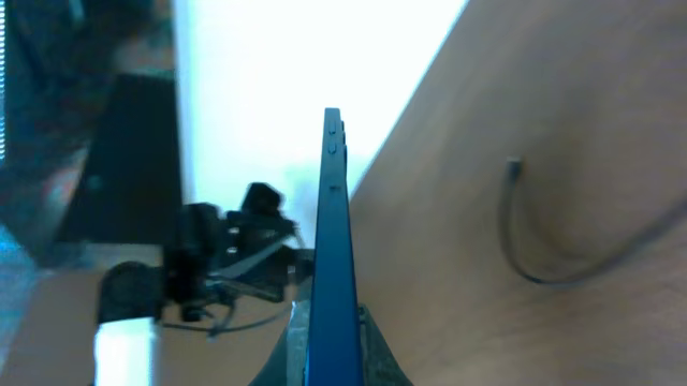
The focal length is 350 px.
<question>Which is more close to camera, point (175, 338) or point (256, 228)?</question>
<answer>point (256, 228)</answer>
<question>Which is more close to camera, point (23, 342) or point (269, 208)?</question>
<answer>point (269, 208)</answer>
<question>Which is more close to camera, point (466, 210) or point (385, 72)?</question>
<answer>point (466, 210)</answer>
